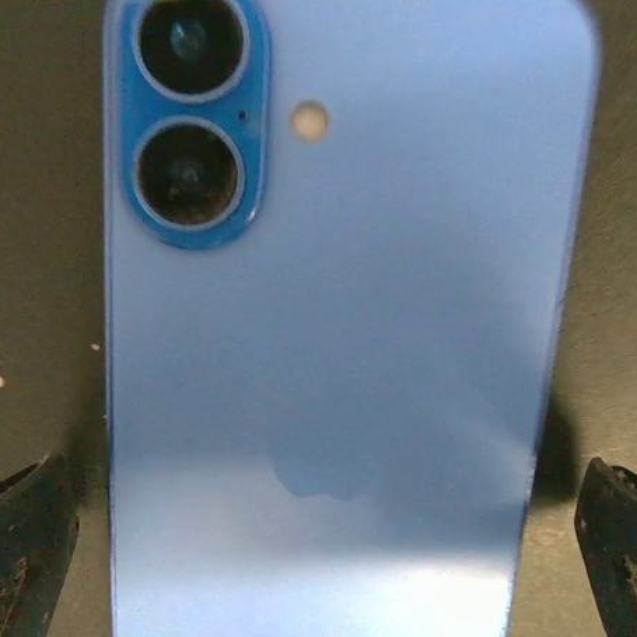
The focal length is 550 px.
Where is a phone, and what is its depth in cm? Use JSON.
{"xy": [345, 164], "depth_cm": 8.5}
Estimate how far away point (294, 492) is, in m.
0.097
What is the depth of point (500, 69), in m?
0.083
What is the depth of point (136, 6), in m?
0.080
